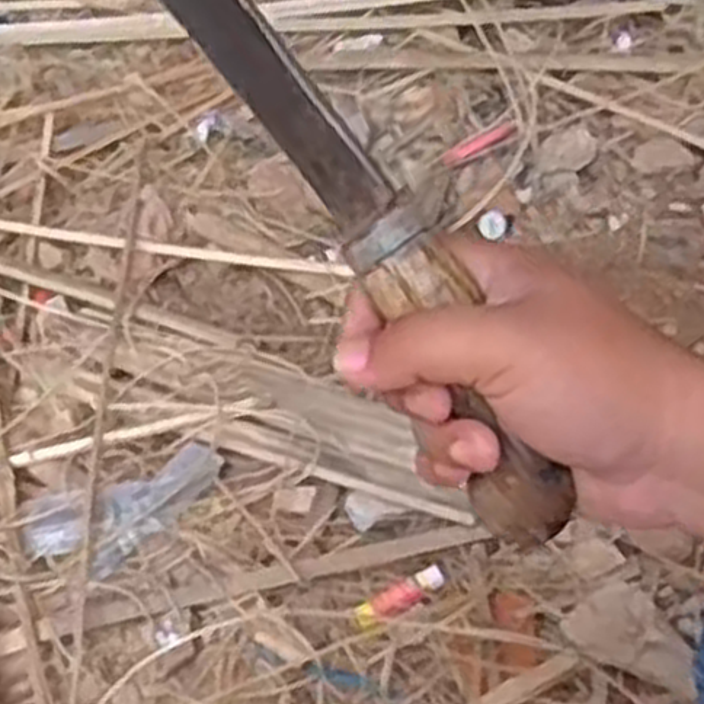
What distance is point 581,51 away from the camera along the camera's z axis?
1.256 meters

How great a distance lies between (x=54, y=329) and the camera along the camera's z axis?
1103 mm

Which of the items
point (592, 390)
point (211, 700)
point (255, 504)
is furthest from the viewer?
point (255, 504)

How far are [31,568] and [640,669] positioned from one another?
47.6 cm

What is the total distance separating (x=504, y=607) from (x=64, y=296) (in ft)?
1.707

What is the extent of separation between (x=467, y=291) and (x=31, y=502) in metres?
0.672

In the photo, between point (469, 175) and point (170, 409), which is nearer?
point (170, 409)

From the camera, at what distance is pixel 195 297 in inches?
45.11

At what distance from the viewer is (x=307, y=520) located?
0.974 meters

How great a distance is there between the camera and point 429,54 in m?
1.276

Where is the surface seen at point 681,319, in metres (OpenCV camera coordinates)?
(0.294, -0.030, 1.051)

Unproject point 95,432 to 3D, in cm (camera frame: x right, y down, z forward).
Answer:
(-22.4, 7.0, 101.1)

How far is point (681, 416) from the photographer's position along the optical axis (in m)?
0.365

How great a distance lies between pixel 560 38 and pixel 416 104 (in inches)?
6.97

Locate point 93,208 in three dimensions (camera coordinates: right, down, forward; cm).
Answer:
(-27.2, -15.1, 120.7)

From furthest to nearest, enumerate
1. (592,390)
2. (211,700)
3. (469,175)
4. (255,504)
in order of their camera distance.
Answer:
(469,175) → (255,504) → (211,700) → (592,390)

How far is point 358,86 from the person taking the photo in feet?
4.160

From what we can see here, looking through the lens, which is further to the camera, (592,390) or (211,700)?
(211,700)

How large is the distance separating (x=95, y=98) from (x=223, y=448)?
1.663 ft

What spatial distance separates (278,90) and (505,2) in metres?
0.977

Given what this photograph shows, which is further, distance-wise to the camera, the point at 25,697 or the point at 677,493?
the point at 25,697

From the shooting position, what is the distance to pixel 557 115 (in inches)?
47.84

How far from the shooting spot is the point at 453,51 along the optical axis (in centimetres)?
127.7
